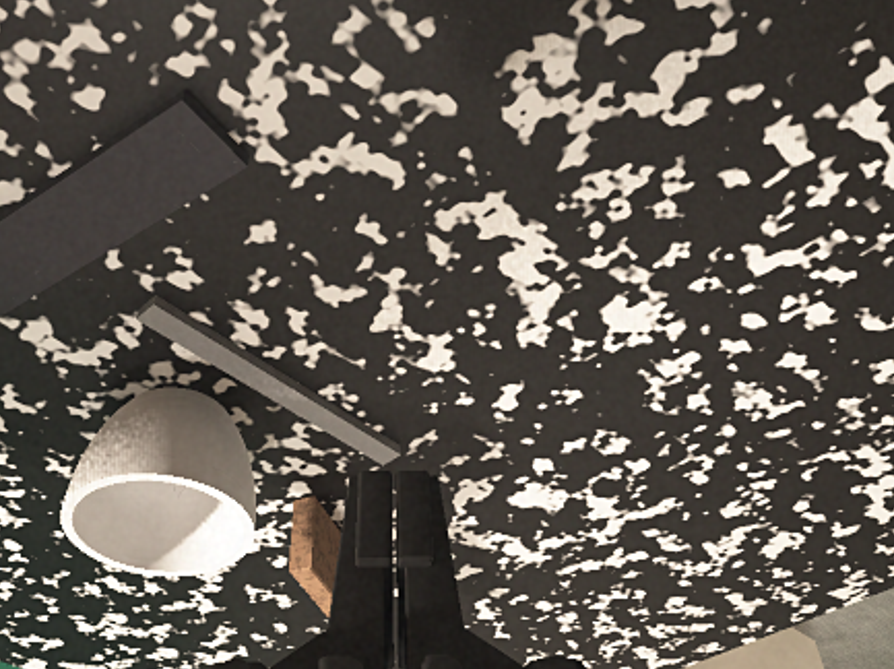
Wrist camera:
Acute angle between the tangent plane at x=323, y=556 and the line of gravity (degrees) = 0°
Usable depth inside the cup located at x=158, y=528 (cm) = 4.4 cm
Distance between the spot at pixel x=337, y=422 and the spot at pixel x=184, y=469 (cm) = 6.9 cm
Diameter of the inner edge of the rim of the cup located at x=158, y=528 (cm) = 6.1 cm
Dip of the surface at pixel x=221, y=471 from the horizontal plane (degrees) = 86°
